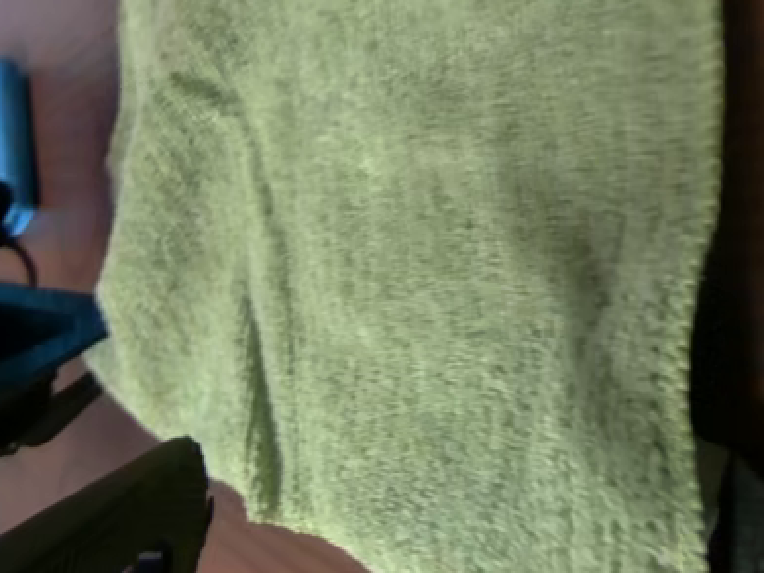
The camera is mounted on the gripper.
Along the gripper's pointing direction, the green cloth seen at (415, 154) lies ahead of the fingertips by 6.5 cm.
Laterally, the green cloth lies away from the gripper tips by 1.1 cm to the left.
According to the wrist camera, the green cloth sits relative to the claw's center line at 3.3 cm up.
